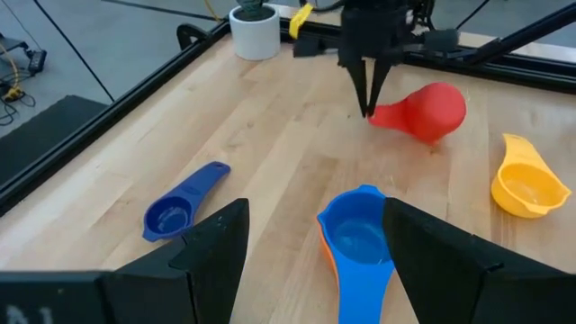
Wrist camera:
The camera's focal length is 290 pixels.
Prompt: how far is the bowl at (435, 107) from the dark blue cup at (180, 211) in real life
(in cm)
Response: 33.4 centimetres

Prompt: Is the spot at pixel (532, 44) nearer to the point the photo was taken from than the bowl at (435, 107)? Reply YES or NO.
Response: NO

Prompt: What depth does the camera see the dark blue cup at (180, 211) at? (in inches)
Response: 13.4 inches

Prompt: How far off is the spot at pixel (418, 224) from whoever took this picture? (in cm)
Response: 8.2 centimetres

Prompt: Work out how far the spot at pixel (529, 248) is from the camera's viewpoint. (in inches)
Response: 12.1 inches

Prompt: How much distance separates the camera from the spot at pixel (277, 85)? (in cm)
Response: 52.3 centimetres

